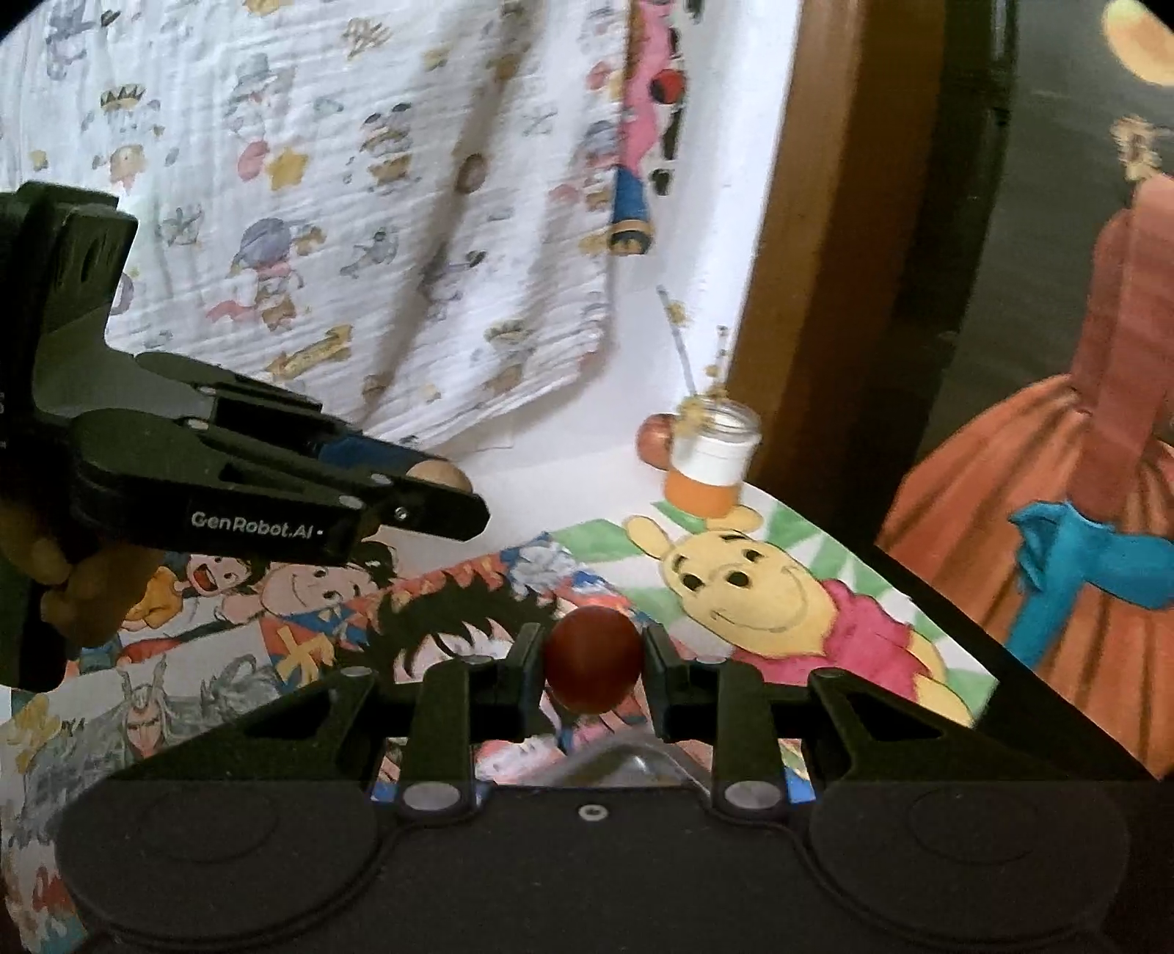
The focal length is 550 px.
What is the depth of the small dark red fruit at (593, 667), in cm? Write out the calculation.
True size ~ 2.9 cm
Endpoints: (593, 605), (593, 715)
Apparent size = 715 - 605 = 110 px
Depth = focal length * true size / apparent size = 550 * 2.9 / 110 = 14.5 cm
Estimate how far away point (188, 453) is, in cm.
10.6
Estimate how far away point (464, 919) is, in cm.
3.8
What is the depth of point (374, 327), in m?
0.387
